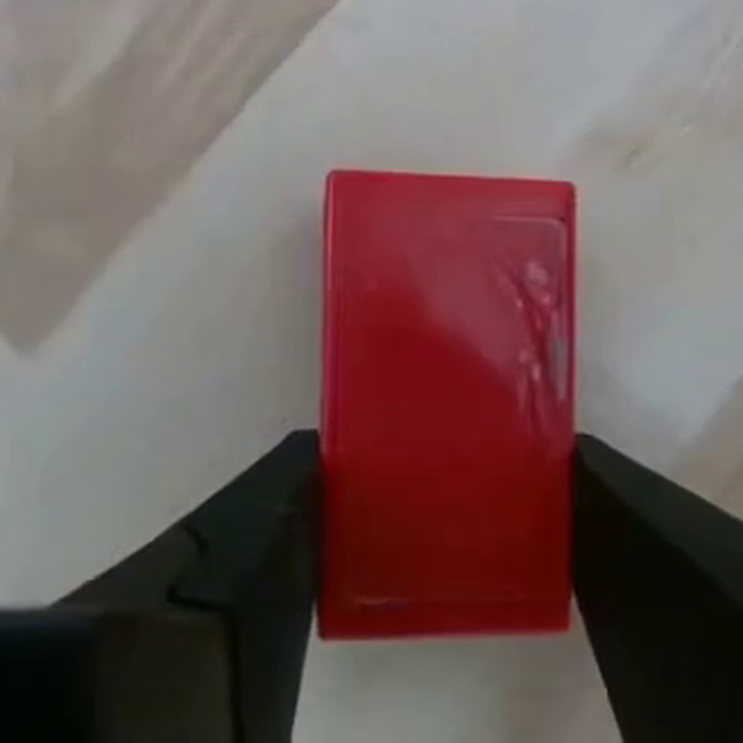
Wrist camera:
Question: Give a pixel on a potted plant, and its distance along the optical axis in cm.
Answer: I can't find the potted plant in this picture.

